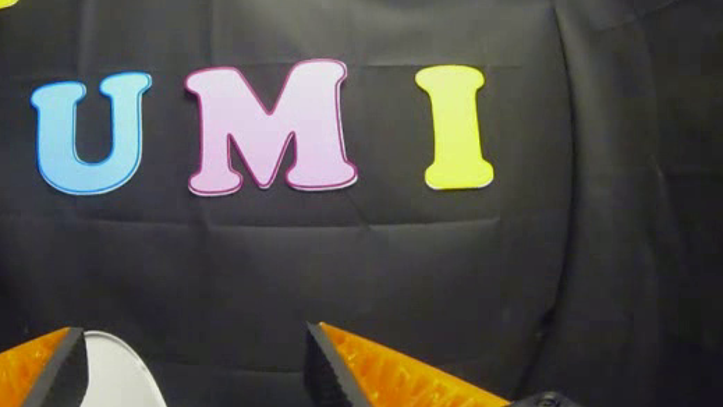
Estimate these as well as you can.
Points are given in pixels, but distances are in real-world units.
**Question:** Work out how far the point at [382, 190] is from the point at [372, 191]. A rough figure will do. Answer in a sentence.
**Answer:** The vector from the point at [382, 190] to the point at [372, 191] has a length of 22 mm.

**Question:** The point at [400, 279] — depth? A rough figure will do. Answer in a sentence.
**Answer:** The point at [400, 279] lies at roughly 993 mm from the camera.

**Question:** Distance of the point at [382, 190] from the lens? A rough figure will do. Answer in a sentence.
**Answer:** From the lens, the point at [382, 190] is about 997 mm away.

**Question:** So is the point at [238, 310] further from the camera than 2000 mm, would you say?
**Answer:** no

